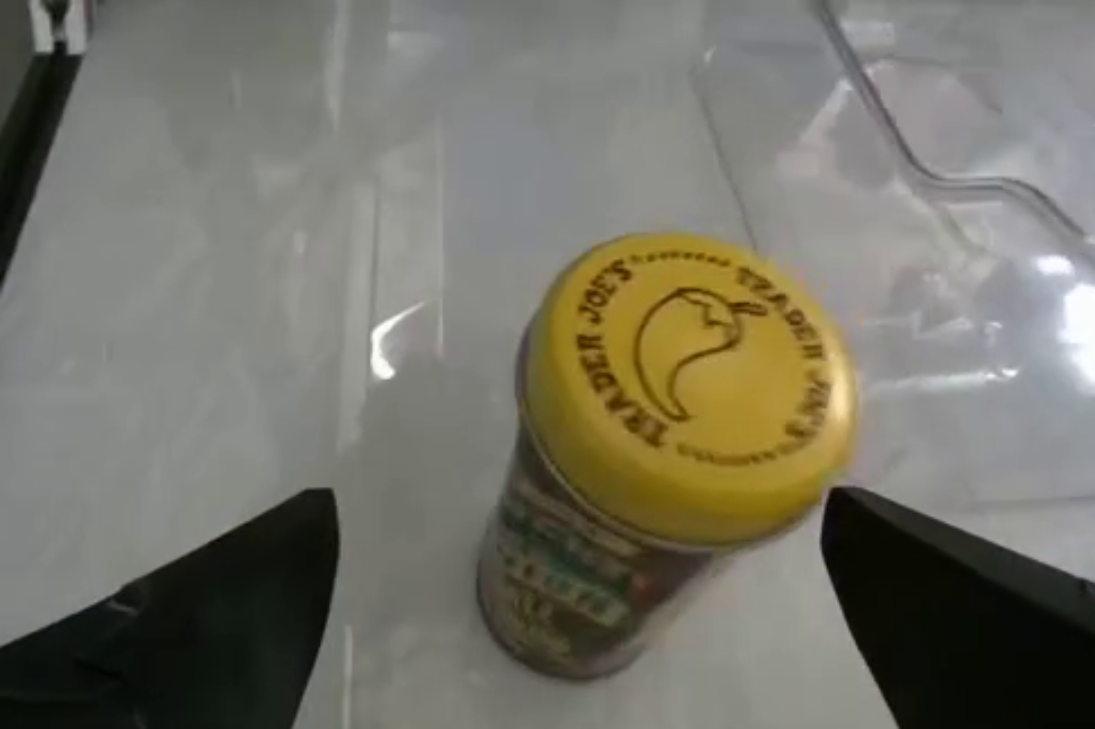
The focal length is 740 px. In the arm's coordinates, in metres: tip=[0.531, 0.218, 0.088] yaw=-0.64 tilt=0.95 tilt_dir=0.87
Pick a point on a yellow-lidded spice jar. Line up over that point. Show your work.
Yellow-lidded spice jar: at (680, 441)
Going straight down, the gripper lands at: (597, 530)
Offset right in the image ≈ 0.008 m
Offset up in the image ≈ 0.003 m
Image right, in the arm's axes = (cos(yaw), sin(yaw)) = (cos(-0.64), sin(-0.64)) = (0.802, -0.597)
Image up, in the arm's axes = (-sin(yaw), cos(yaw)) = (0.597, 0.802)
Move = offset right * image right + offset up * image up = 0.008 * (0.802, -0.597) + 0.003 * (0.597, 0.802) = (0.008, -0.002) m
New position = tip + move = (0.531, 0.218) + (0.008, -0.002) = (0.539, 0.216) m
Distance to move = sqrt(0.008^2 + (-0.002)^2) = 0.008 m
Lined up before moving (within 0.02 m)? 0.008 < 0.02, so yes
